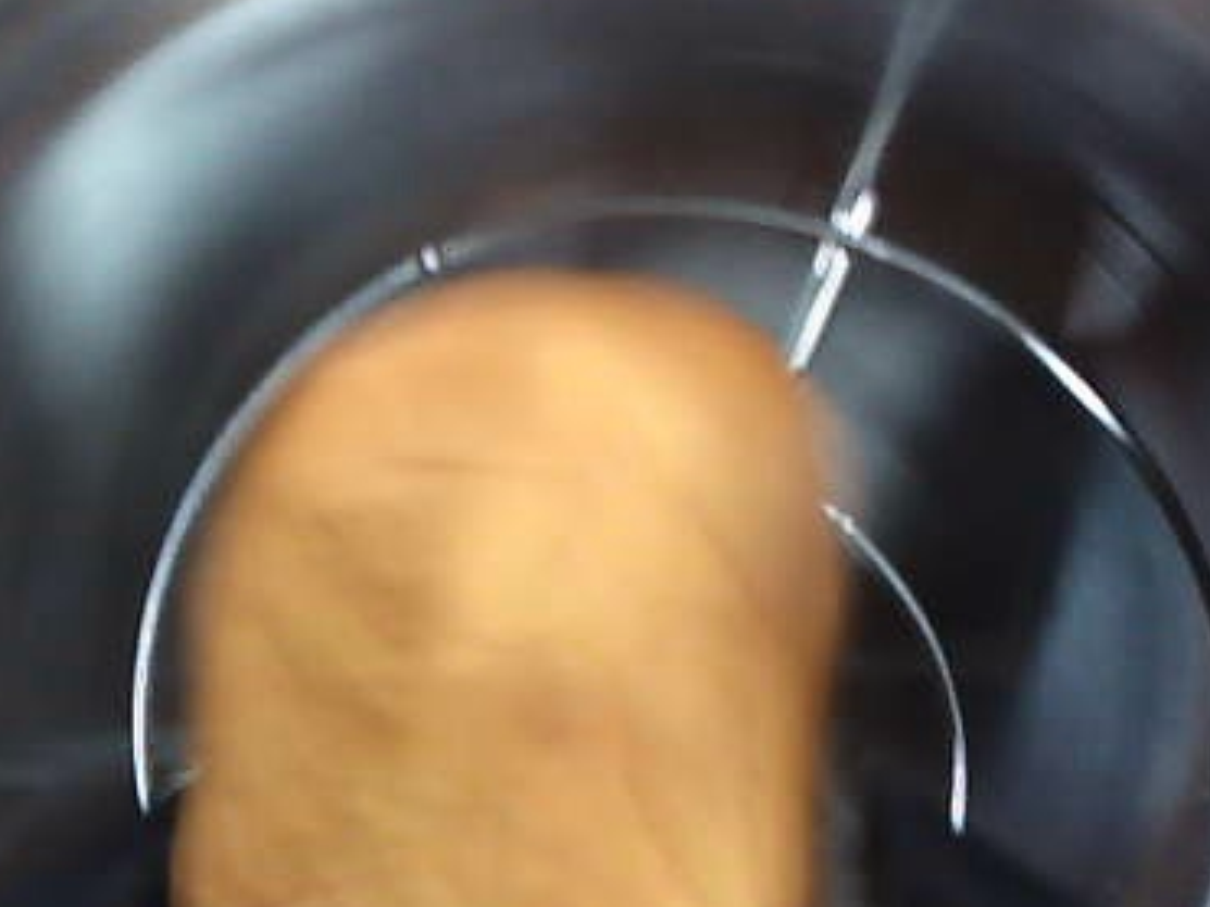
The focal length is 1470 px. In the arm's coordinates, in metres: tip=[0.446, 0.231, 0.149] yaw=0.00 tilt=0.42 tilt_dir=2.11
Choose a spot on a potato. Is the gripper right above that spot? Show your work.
Potato: pixel (490, 778)
Spot straight below the gripper: (536, 832)
Error right in the image ≈ 0.004 m
Error up in the image ≈ 0.012 m
Image right, in the arm's axes = (cos(yaw), sin(yaw)) = (cos(0.00), sin(0.00)) = (1.000, 0.000)
Image up, in the arm's axes = (-sin(yaw), cos(yaw)) = (0.000, 1.000)
Move = error right · image right + error up · image up = 0.004 · (1.000, 0.000) + 0.012 · (0.000, 1.000) = (0.004, 0.012) m
Goal = tip + move = (0.446, 0.231) + (0.004, 0.012) = (0.450, 0.243) m
Length of the move = √(0.004² + 0.012²) = 0.013 m
Lined up (within 0.02 m)? 0.013 < 0.02, so yes
